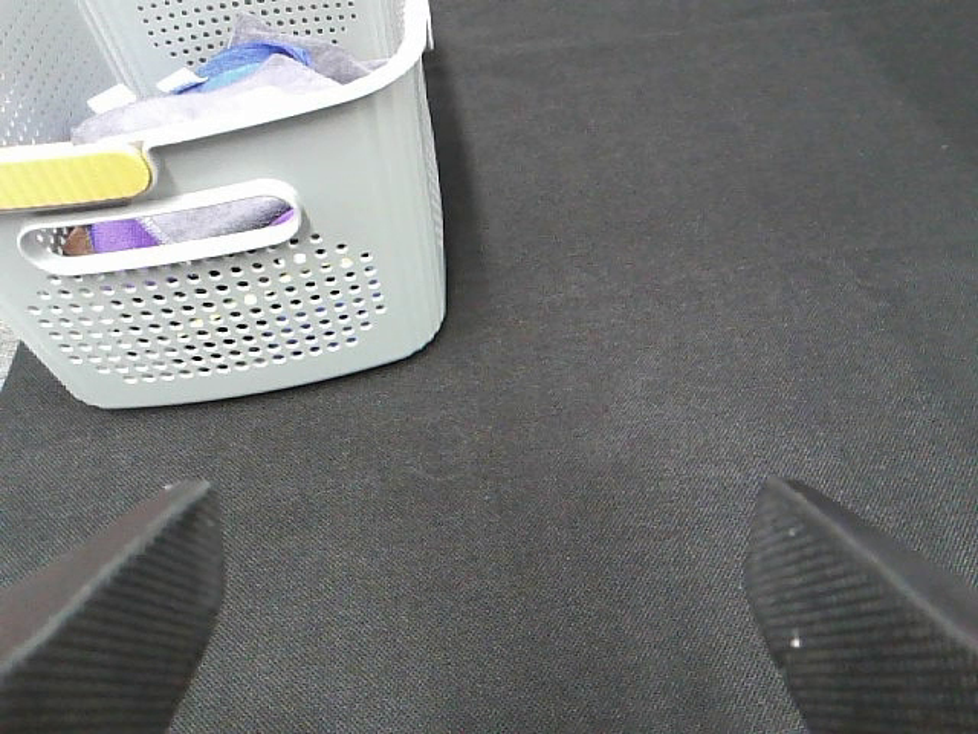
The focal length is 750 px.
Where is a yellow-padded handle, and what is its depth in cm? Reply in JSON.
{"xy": [78, 176], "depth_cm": 28.6}
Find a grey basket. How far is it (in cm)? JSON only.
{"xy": [231, 291], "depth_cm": 35.5}
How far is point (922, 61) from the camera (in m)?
0.59
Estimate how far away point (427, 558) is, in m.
0.36
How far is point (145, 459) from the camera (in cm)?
41.3
